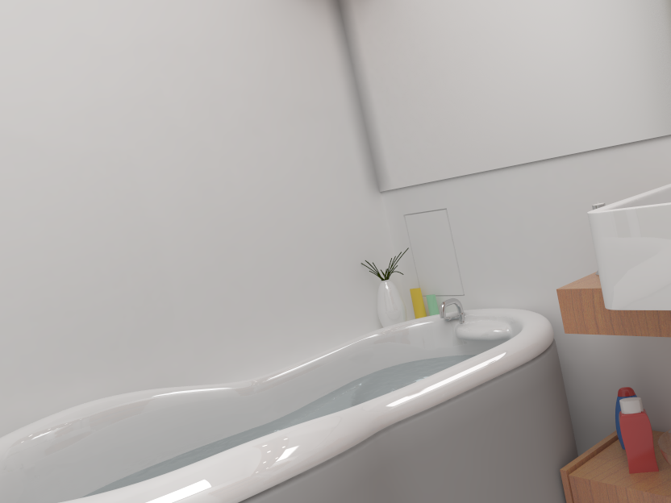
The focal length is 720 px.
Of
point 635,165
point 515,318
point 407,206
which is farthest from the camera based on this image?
point 407,206

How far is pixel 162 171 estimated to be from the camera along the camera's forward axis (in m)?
2.35

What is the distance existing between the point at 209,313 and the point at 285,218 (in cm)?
46

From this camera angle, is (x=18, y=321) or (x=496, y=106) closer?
(x=18, y=321)

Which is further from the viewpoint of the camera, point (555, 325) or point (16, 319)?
point (555, 325)

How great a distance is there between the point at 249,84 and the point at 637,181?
4.43ft

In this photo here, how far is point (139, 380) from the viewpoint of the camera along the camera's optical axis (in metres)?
2.27

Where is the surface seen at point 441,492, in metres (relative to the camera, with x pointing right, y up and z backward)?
(0.27, -0.61, -1.78)

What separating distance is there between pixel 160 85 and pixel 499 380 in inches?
56.1

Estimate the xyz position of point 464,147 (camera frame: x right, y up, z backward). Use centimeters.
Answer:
(45, 36, -248)

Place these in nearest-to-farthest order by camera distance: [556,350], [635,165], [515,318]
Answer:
[635,165]
[556,350]
[515,318]

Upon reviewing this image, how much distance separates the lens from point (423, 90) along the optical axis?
2574 mm

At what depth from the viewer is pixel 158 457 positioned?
211 centimetres

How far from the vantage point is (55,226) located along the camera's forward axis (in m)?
2.15

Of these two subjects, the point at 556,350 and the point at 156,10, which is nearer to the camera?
the point at 556,350

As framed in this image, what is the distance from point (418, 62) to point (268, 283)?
0.96 metres

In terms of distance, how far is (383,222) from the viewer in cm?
289

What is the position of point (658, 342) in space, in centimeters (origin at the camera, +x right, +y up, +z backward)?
(95, -27, -207)

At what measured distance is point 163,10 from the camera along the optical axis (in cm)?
239

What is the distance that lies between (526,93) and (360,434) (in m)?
1.23

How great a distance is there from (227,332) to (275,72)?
0.96m

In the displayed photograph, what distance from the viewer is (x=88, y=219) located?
7.23 feet

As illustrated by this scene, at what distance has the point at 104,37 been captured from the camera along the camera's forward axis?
89.2 inches
